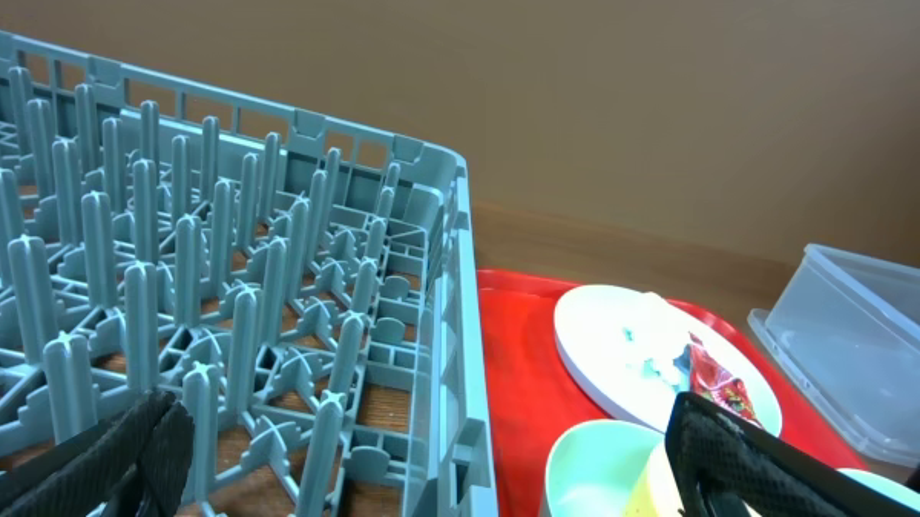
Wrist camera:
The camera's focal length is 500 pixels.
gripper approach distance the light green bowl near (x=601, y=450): 13 centimeters.
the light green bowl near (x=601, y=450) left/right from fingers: 10 centimeters right.
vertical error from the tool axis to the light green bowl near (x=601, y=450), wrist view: 16 centimeters down.
